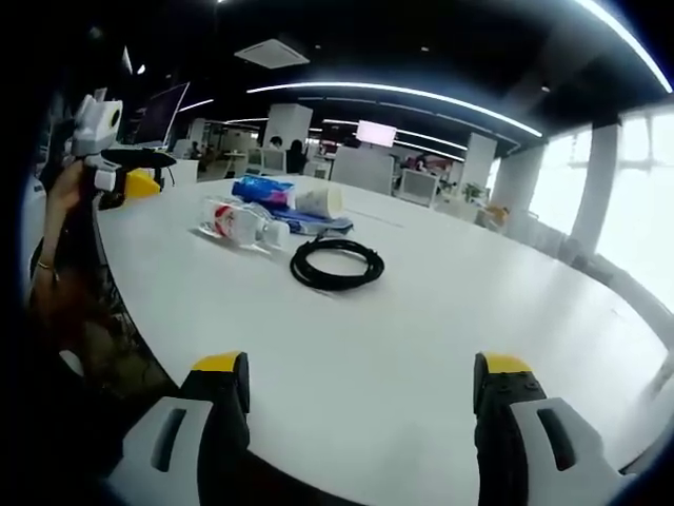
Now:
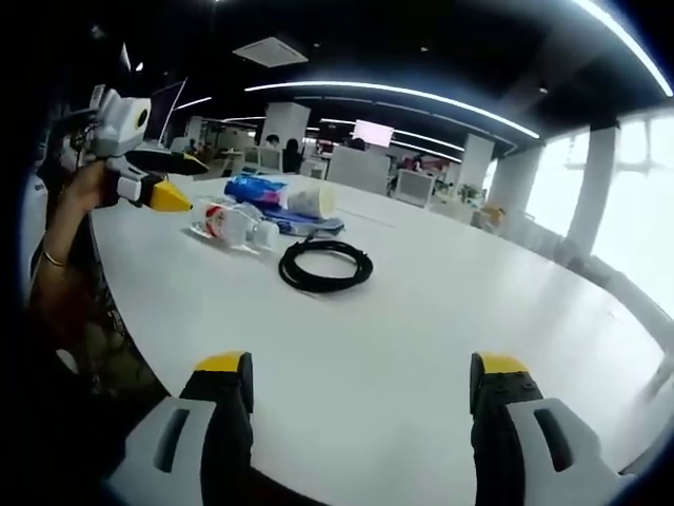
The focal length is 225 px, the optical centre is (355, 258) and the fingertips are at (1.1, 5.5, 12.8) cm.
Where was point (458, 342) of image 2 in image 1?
[462, 341]
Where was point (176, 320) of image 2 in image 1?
[186, 320]
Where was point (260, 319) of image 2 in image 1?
[273, 318]
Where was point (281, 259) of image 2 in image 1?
[292, 258]
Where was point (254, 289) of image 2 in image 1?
[264, 288]
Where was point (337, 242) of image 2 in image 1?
[347, 241]
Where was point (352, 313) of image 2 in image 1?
[362, 311]
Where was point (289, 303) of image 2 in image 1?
[300, 301]
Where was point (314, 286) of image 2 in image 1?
[326, 284]
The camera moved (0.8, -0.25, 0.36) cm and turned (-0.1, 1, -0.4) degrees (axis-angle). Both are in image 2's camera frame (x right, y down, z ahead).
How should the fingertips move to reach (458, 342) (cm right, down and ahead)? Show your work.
In image 1: (462, 341)
Lens distortion: too large to triangulate
Depth by eye ≈ 21.4 cm
Right of the camera ≈ 11.2 cm
Down from the camera ≈ 9.1 cm
From the fingertips = (right, down, depth) - fingertips = (11.2, 9.1, 21.4) - (1.1, 5.5, 12.8) = (10.1, 3.6, 8.6) cm
Between the fingers? no
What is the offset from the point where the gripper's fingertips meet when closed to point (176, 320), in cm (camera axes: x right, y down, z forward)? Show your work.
In image 1: (186, 320)
Lens distortion: too large to triangulate
Depth by eye ≈ 14.5 cm
Right of the camera ≈ -15.9 cm
Down from the camera ≈ 5.6 cm
From the fingertips = (right, down, depth) - fingertips = (-15.9, 5.6, 14.5) - (1.1, 5.5, 12.8) = (-17.0, 0.1, 1.7) cm
Between the fingers? no
